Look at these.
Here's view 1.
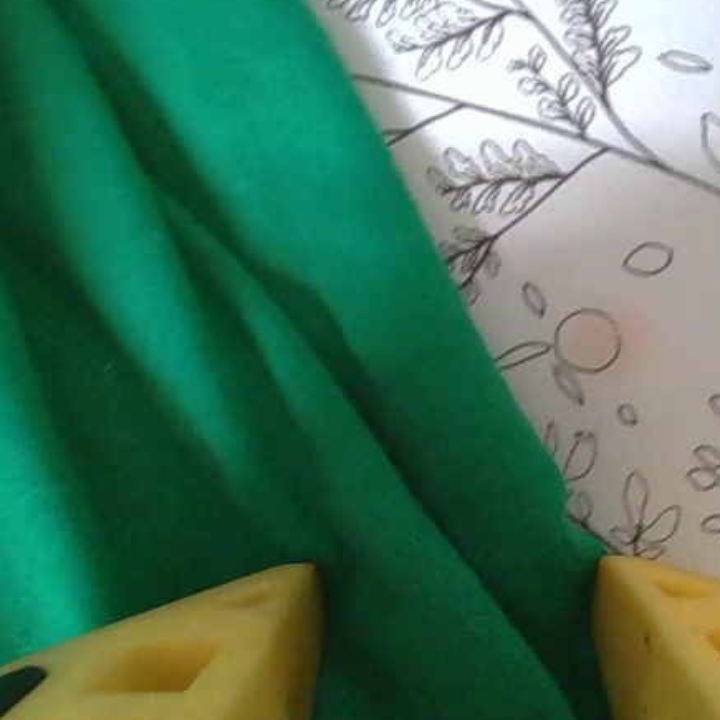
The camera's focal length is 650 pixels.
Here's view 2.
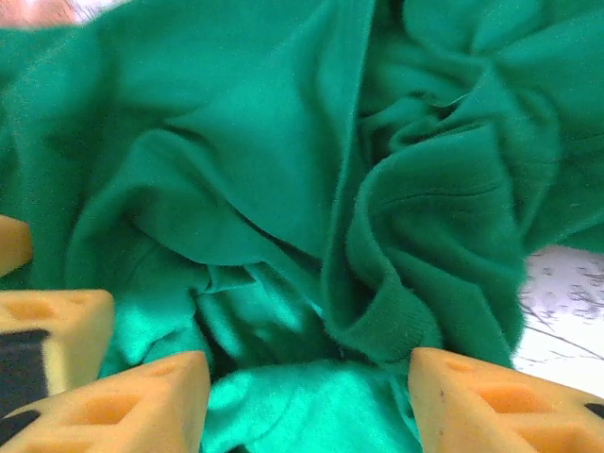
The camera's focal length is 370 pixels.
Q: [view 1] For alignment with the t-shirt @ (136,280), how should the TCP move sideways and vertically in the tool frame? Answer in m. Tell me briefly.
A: 0.045 metres to the left and 0.042 metres up.
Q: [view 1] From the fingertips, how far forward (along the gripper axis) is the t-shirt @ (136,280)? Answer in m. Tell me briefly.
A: Roughly 0.016 metres.
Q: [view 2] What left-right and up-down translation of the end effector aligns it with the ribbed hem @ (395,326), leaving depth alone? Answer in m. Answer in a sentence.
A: Shift 0.025 metres to the right and 0.002 metres up.
